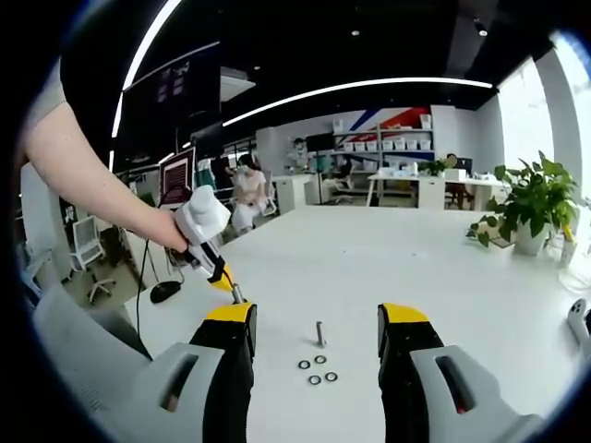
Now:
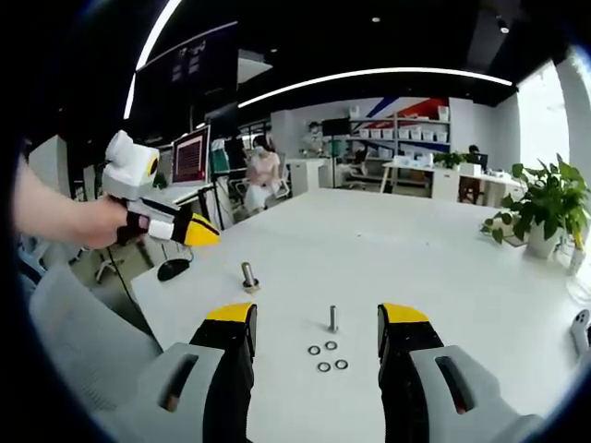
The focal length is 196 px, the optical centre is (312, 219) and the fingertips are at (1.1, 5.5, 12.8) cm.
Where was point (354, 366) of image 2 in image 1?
[343, 378]
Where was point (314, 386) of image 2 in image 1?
[305, 397]
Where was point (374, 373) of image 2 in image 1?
[374, 374]
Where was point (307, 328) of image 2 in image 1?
[296, 343]
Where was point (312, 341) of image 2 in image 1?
[302, 355]
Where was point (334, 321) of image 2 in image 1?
[322, 336]
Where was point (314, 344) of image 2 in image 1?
[304, 359]
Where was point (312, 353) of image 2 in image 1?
[302, 367]
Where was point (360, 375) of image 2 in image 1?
[350, 385]
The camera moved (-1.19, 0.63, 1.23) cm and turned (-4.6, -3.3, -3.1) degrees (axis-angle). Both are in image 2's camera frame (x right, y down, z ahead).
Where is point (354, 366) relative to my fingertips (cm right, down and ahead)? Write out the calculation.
Match in image 1: (343, 378)
Lens distortion: too large to triangulate
Depth by eye: about 21.5 cm
Right of the camera: about 5.9 cm
Down from the camera: about 21.0 cm
From the fingertips = (right, down, depth) - fingertips = (5.9, 21.0, 21.5) - (1.1, 5.5, 12.8) = (4.8, 15.5, 8.7) cm
Between the fingers? no
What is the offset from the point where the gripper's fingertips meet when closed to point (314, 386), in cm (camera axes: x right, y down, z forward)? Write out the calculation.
Match in image 1: (305, 397)
Lens distortion: too large to triangulate
Depth by eye: about 18.9 cm
Right of the camera: about 0.2 cm
Down from the camera: about 22.2 cm
From the fingertips = (right, down, depth) - fingertips = (0.2, 22.2, 18.9) - (1.1, 5.5, 12.8) = (-0.9, 16.7, 6.1) cm
Between the fingers? no
